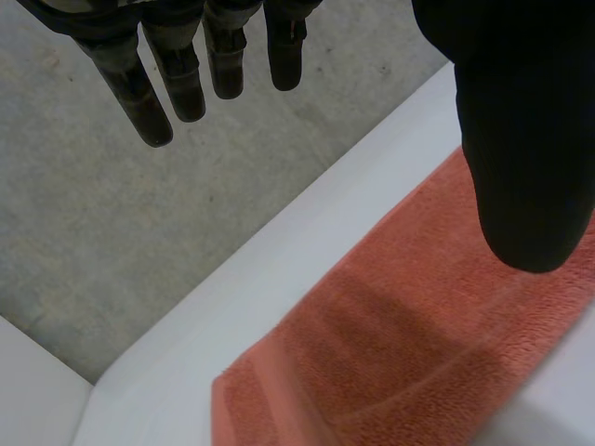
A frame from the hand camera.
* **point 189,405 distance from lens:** 355 millimetres
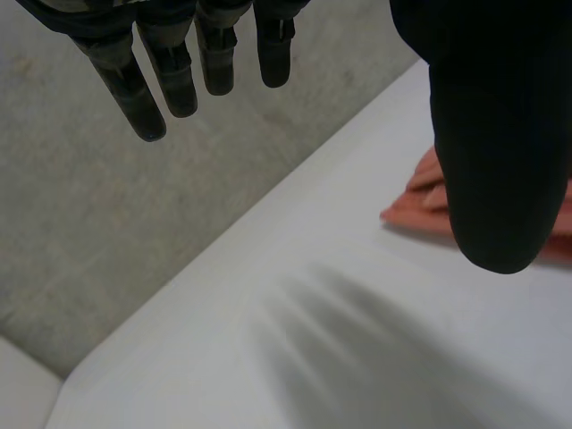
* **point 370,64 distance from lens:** 748 millimetres
